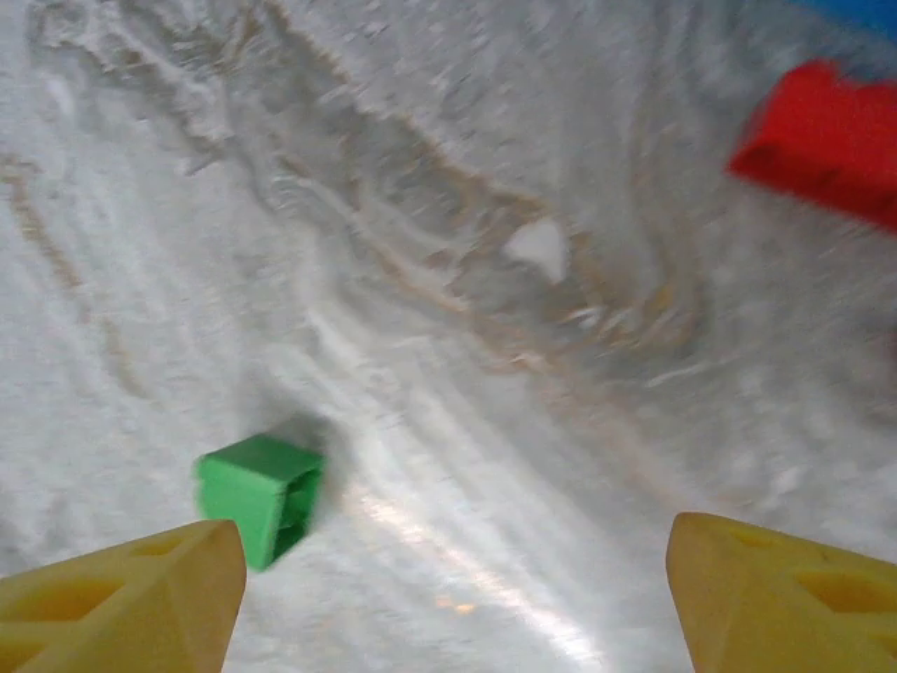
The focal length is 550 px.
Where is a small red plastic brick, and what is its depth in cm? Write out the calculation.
Location: (820, 140)
Endpoints: (812, 199), (854, 83)
Size in the image = √((854 − 812)² + (199 − 83)²) = 123 px
Actual size ≈ 3.2 cm
Distance = focal length × actual size / size in the image = 550 × 3.2 / 123 = 14.3 cm
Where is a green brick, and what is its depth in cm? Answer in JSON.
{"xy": [259, 483], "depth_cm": 17.0}
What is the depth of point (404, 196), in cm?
18.9
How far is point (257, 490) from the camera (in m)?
0.17
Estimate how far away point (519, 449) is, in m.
0.18
